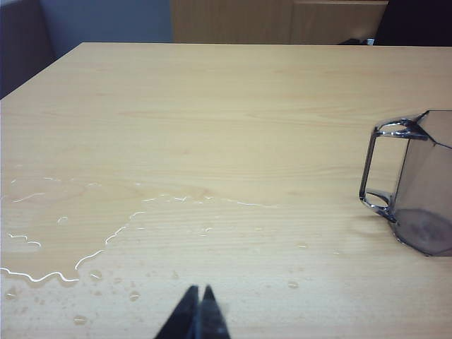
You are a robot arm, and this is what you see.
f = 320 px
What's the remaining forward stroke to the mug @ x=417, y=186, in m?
Approximately 0.149 m.
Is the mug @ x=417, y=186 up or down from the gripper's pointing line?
Down.
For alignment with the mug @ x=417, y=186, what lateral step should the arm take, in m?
Right 0.151 m.
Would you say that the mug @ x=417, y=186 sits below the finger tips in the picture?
No.
